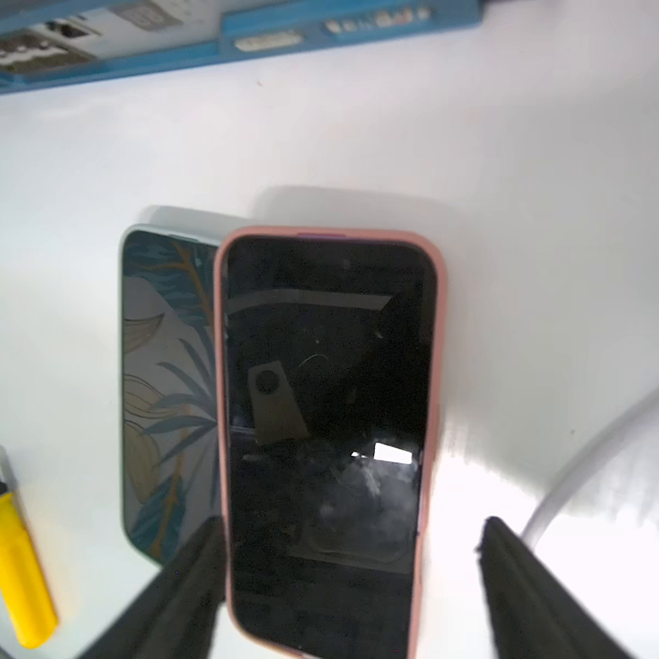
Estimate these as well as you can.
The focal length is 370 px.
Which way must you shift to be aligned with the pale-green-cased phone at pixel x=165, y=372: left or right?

left

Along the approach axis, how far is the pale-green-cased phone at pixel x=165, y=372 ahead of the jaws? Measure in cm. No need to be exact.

7 cm

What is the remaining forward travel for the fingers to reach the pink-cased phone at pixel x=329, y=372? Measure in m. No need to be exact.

0.04 m

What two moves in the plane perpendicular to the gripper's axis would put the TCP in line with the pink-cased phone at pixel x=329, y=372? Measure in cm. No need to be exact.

1 cm left, then 2 cm up

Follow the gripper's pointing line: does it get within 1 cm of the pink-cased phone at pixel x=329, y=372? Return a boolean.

false

